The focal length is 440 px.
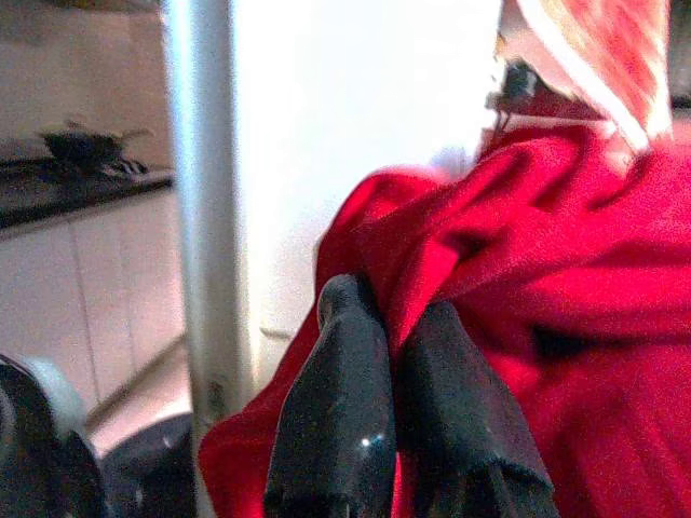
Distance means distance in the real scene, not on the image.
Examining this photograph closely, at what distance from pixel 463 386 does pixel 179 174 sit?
229 millimetres

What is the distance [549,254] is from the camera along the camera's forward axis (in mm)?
80

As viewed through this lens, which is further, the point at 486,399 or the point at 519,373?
the point at 519,373

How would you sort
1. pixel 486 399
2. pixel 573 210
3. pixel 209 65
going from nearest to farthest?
pixel 486 399 < pixel 573 210 < pixel 209 65

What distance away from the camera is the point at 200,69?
234mm

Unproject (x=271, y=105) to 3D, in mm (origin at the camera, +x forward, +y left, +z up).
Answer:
(247, 44, 86)

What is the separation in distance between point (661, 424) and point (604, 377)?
0.042 feet

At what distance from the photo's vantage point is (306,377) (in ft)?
0.207

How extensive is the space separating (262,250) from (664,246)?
0.223 meters

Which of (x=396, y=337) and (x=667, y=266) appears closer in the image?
(x=396, y=337)

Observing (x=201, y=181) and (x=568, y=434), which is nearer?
(x=568, y=434)

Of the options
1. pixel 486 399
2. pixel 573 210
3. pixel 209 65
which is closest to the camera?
pixel 486 399

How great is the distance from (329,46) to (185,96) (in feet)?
0.271

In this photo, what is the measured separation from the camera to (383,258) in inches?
3.17

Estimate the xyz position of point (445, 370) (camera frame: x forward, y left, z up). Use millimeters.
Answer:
(64, -14, -16)

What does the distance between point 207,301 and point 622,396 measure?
0.244 meters

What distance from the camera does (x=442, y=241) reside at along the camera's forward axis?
0.076 m

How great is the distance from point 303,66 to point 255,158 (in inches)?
2.28

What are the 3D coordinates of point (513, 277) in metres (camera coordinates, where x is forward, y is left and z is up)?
(0.081, -0.030, -0.004)

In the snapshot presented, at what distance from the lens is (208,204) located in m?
0.259

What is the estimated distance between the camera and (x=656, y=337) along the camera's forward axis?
9.4 centimetres

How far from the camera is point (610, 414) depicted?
3.46 inches

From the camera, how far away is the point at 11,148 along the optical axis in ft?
3.042
